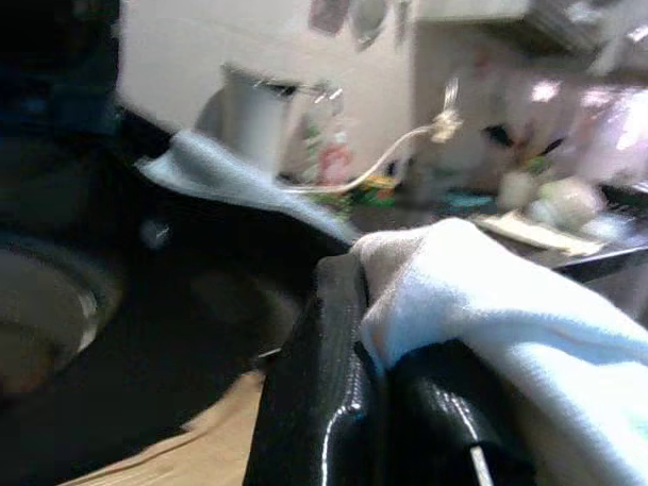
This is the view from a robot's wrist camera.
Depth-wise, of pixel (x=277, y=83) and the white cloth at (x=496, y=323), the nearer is the white cloth at (x=496, y=323).
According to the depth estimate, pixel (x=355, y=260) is 99 mm from the camera.
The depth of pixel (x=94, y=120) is 415 mm.
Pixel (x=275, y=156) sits 848 mm from the camera.
